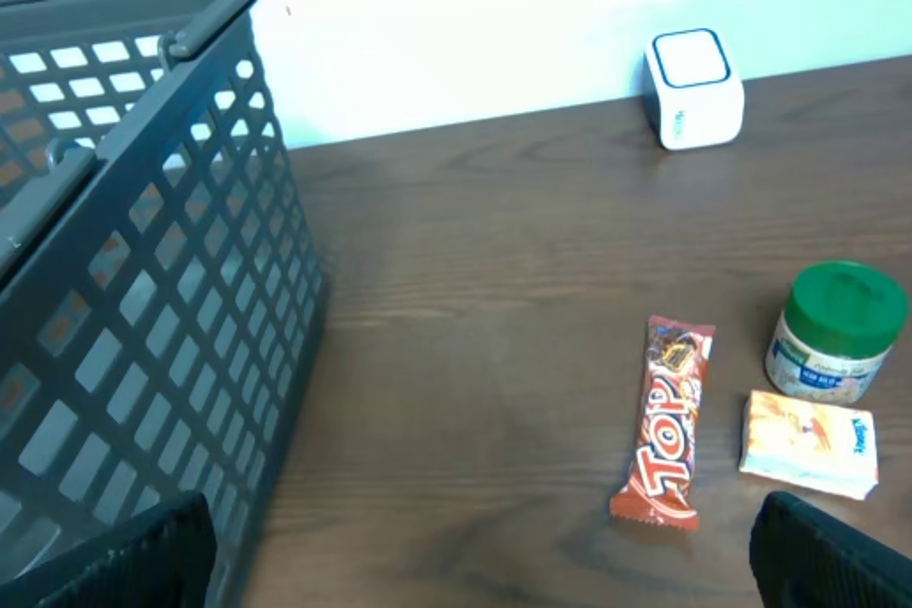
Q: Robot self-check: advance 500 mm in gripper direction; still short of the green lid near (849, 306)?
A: No
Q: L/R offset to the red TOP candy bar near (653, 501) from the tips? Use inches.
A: Right by 4.4 in
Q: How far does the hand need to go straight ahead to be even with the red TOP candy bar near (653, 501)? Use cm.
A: About 20.4 cm
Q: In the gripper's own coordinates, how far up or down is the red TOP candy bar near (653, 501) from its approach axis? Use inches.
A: Down by 7.5 in
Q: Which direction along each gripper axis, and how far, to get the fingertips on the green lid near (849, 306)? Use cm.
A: Right by 23.3 cm; down by 7.9 cm; forward by 25.5 cm
